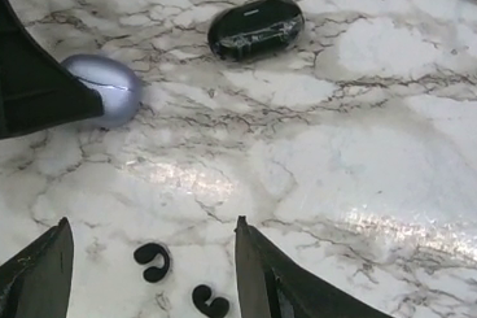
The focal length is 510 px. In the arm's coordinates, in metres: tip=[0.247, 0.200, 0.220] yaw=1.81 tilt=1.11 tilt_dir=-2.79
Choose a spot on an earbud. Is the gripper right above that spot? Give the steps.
Earbud: pixel (214, 308)
Spot straight below the gripper: (234, 266)
Error right in the image ~ -0.013 m
Error up in the image ~ -0.027 m
Image right, in the arm's axes = (cos(yaw), sin(yaw)) = (cos(1.81), sin(1.81)) = (-0.237, 0.972)
Image up, in the arm's axes = (-sin(yaw), cos(yaw)) = (-0.972, -0.237)
Move = error right * image right + error up * image up = -0.013 * (-0.237, 0.972) + (-0.027) * (-0.972, -0.237) = (0.029, -0.006) m
New position = tip + move = (0.247, 0.200) + (0.029, -0.006) = (0.276, 0.194) m
Length of the move = sqrt(0.029**2 + (-0.006)**2) = 0.030 m
Lined up (within 0.02 m)? 0.030 >= 0.02, so no
